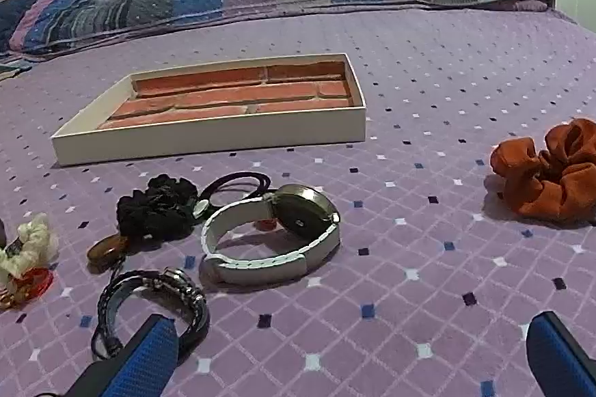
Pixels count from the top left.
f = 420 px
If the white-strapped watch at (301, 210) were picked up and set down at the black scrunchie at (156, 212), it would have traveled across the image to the left.
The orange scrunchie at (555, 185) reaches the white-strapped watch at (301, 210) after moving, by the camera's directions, 165 mm to the left, 15 mm down and 16 mm back.
